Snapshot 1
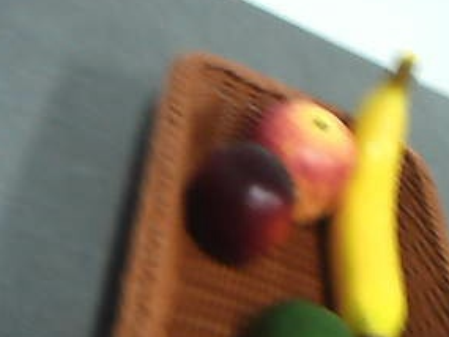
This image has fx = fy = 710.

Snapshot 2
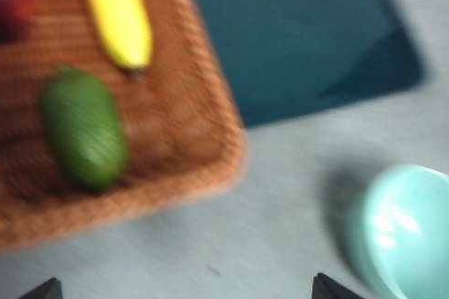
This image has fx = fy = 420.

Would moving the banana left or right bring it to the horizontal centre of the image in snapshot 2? Right.
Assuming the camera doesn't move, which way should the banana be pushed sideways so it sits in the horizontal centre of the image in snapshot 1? Left.
